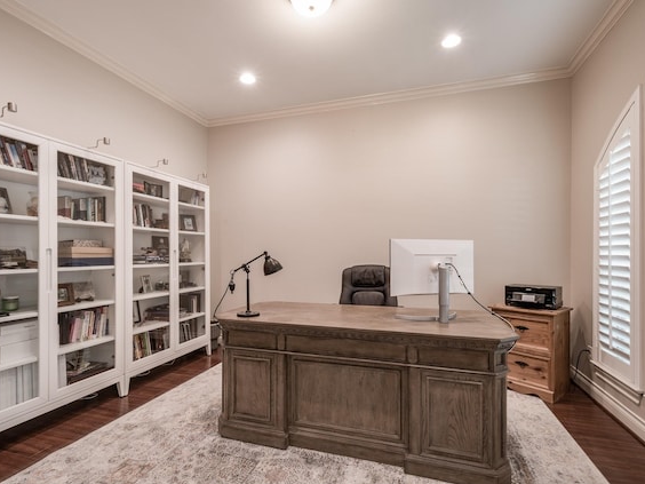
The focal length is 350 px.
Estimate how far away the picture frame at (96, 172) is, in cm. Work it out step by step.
Edges: (97, 163), (97, 184)
Actual span ≈ 17.3 cm
Span in the image = 184 - 163 = 21 px
Depth = focal length * actual span / span in the image = 350 * 17.3 / 21 = 288.3 cm
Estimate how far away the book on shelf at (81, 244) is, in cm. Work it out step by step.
Edges: (58, 243), (102, 243)
Actual span ≈ 35.0 cm
Span in the image = 102 - 58 = 44 px
Depth = focal length * actual span / span in the image = 350 * 35.0 / 44 = 278.4 cm
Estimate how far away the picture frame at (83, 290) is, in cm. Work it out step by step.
Edges: (73, 292), (95, 292)
Actual span ≈ 17.5 cm
Span in the image = 95 - 73 = 22 px
Depth = focal length * actual span / span in the image = 350 * 17.5 / 22 = 278.4 cm
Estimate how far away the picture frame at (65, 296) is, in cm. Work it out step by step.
Edges: (66, 283), (66, 305)
Actual span ≈ 17.3 cm
Span in the image = 305 - 283 = 22 px
Depth = focal length * actual span / span in the image = 350 * 17.3 / 22 = 275.2 cm
